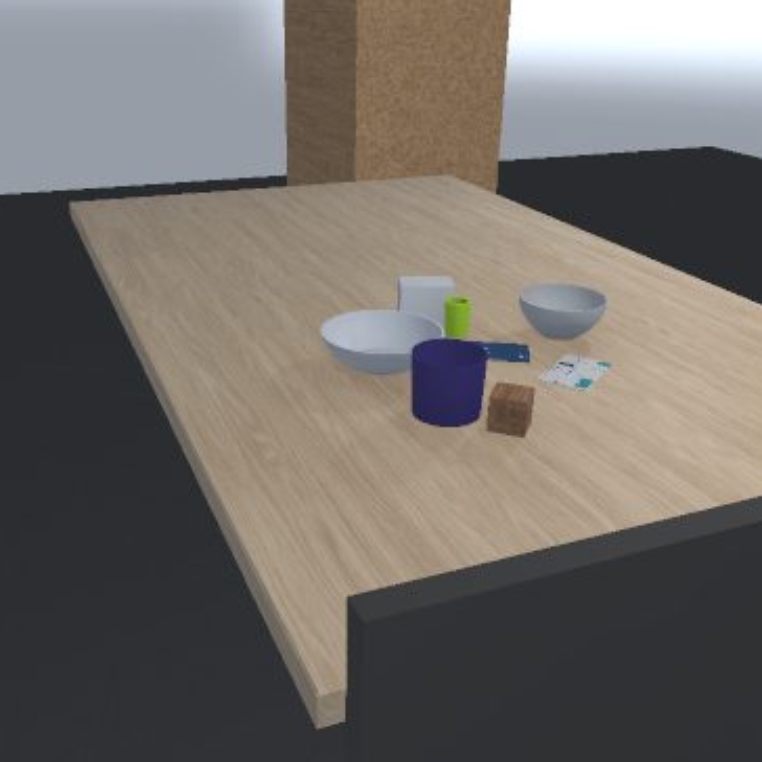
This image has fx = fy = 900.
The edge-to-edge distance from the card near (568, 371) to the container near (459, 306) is 0.12 meters.
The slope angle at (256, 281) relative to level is 0°.
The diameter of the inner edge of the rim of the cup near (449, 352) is 0.07 meters.
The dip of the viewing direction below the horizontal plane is 24°.
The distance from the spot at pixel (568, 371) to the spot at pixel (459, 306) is 0.15 meters.
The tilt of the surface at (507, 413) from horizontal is 90°.
